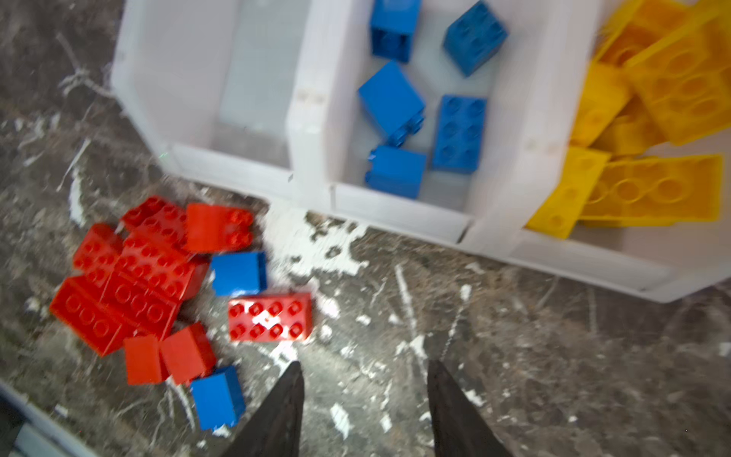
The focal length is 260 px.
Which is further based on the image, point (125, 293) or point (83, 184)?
point (83, 184)

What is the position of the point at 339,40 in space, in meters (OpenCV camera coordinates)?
(-0.012, -0.091, 0.134)

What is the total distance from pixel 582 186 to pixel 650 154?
8.8cm

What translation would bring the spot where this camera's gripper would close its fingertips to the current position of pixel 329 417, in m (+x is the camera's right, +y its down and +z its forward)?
(-0.028, 0.100, 0.123)

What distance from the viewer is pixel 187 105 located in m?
0.187

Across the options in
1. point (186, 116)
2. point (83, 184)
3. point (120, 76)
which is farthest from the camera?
point (83, 184)

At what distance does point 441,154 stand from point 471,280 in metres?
0.097

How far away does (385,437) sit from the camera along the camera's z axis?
0.702 ft

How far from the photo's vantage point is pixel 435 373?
0.295ft

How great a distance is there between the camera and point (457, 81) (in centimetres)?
20.3

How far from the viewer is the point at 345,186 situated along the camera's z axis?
0.169 m

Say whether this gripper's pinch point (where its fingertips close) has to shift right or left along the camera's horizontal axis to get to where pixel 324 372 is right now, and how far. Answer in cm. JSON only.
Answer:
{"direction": "left", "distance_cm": 3.3}

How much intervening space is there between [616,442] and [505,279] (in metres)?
0.142

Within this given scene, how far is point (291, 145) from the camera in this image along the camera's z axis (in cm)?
14.6

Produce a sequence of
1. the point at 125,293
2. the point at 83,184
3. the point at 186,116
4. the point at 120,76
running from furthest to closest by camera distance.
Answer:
1. the point at 83,184
2. the point at 125,293
3. the point at 186,116
4. the point at 120,76

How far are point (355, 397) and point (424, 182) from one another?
0.176 meters

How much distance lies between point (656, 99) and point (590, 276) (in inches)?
3.90

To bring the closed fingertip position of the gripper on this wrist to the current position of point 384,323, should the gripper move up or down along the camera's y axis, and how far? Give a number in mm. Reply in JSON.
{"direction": "down", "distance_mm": 23}

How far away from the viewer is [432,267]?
0.688ft

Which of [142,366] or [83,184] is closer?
[142,366]

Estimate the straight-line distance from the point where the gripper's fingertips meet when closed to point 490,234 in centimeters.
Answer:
11.2

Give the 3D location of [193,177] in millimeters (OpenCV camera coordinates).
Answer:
(-128, -36, 194)

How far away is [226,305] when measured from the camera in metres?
0.227

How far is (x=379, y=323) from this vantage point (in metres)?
0.214

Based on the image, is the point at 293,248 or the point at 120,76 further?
the point at 293,248

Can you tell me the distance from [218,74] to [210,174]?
85 mm

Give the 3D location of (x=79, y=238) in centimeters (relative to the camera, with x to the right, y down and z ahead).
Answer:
(-26.6, 0.9, 24.0)
